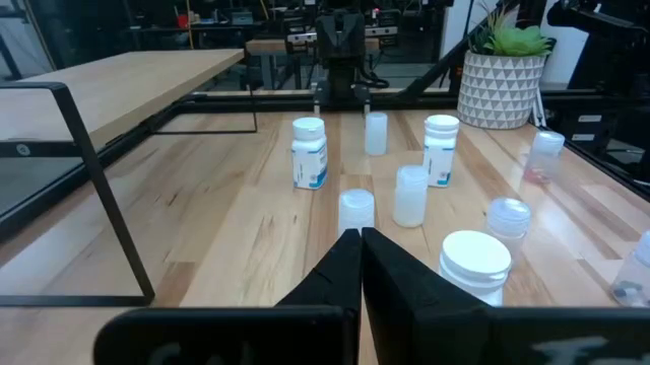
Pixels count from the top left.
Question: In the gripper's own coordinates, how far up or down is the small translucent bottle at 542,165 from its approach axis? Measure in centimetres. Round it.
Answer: Down 6 centimetres.

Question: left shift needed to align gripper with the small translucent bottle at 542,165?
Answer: No.

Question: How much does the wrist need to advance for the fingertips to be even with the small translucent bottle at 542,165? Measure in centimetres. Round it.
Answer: Roughly 30 centimetres.

